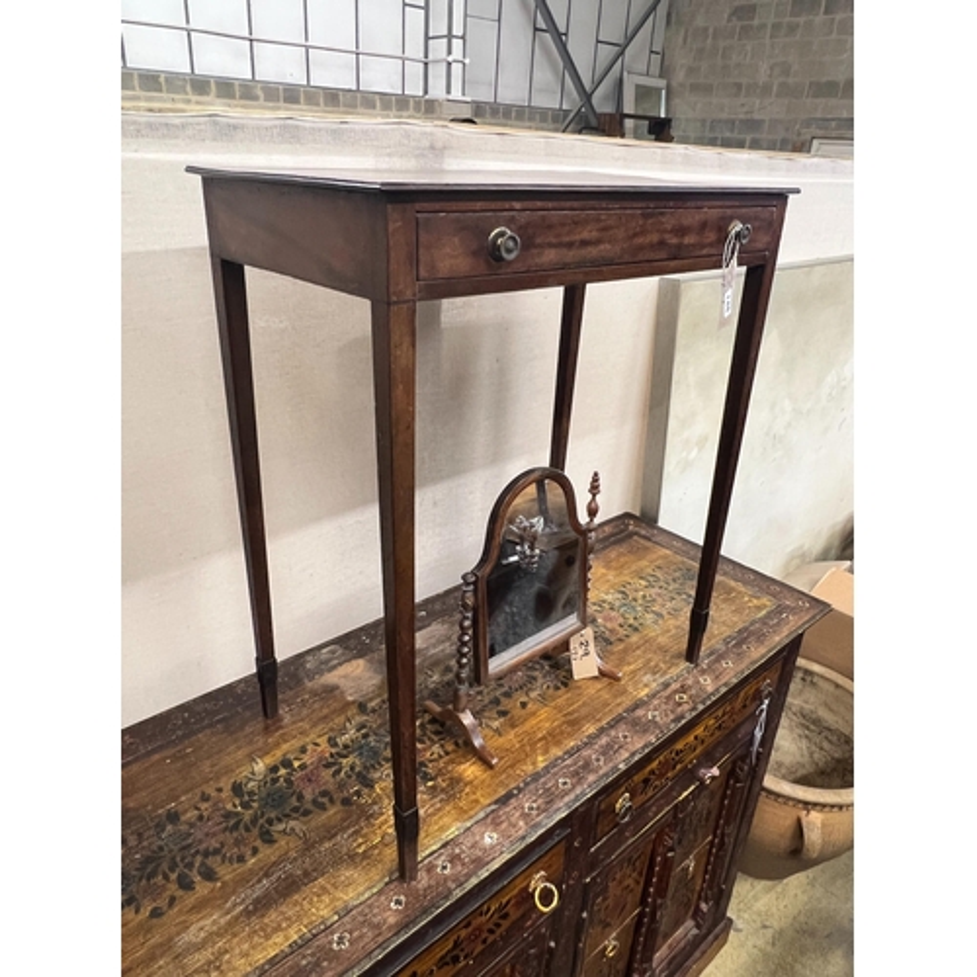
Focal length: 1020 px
<question>Checking: how far is the drawer front located at column 579, row 237 from my camera right now? Tell me briefly.</question>
<answer>The drawer front located at column 579, row 237 sits about 1.14 m away.</answer>
<question>Compute the depth of the side table top in camera coordinates. Tell me briefly.</question>
<answer>Its depth is about 1.18 m.</answer>
<question>Camera-to-pixel column 393, row 540 range? Tell me briefly.</question>
<answer>1.11 m or so.</answer>
<question>Is pixel column 768, row 643 out past 3 m from the camera? True or false?</question>
<answer>False</answer>
<question>What is the direct line distance between the side table top located at column 469, row 178 and the drawer front located at column 579, row 237? Tell me briefly.</question>
<answer>The distance is about 0.15 m.</answer>
<question>What's the camera's distance to pixel column 669, row 718? Tell me briefly.</question>
<answer>Depth: 1.54 m.</answer>
<question>From this vantage point, how far off is pixel column 323, row 137? Tell me briefly.</question>
<answer>Roughly 1.36 m.</answer>
<question>How far apart, point to point, are pixel column 323, row 137 and pixel column 768, row 643? Tell me briefly.</question>
<answer>Best guess: 1.07 m.</answer>
